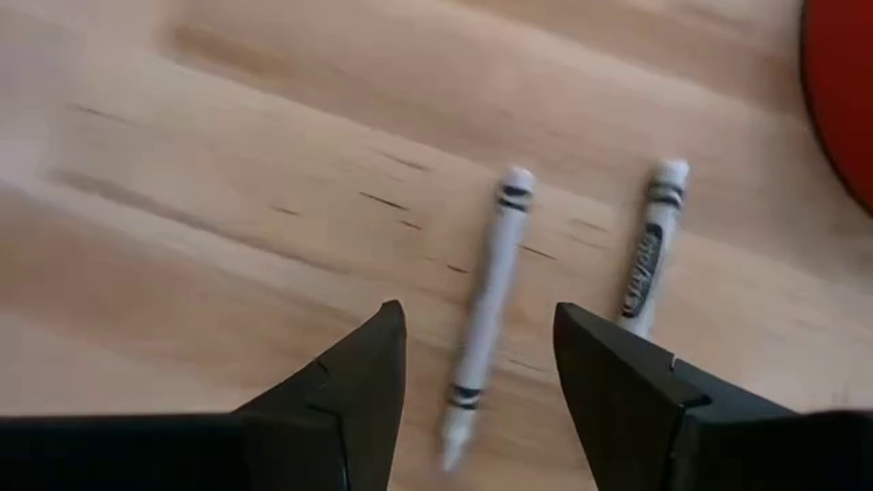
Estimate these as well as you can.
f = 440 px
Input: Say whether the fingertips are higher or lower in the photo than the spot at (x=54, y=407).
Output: Higher
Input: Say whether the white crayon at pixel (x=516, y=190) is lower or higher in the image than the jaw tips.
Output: Higher
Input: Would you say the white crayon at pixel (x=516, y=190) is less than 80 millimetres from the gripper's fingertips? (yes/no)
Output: Yes
